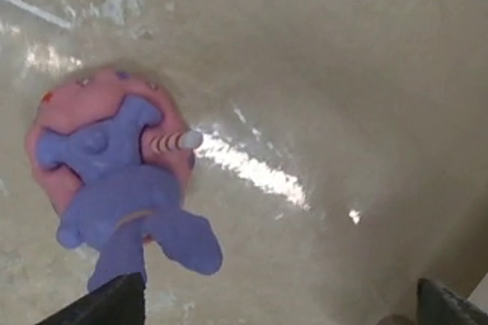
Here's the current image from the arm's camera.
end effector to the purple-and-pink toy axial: 8 cm
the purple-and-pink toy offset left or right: Left by 7 cm
